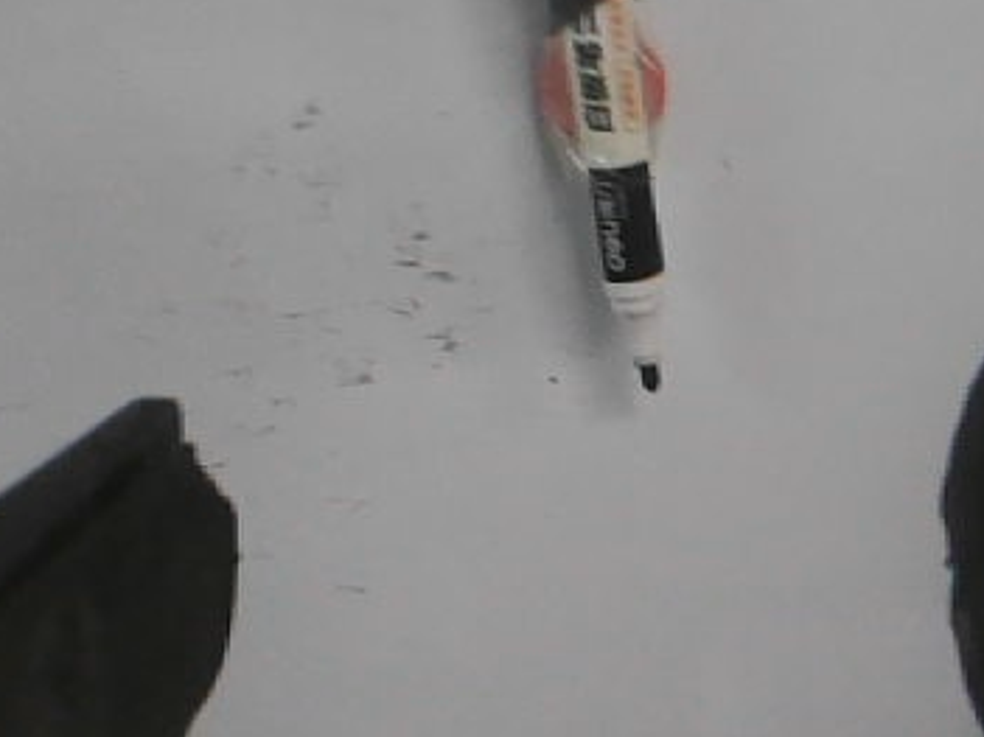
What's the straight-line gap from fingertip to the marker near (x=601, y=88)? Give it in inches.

approx. 7.7 inches

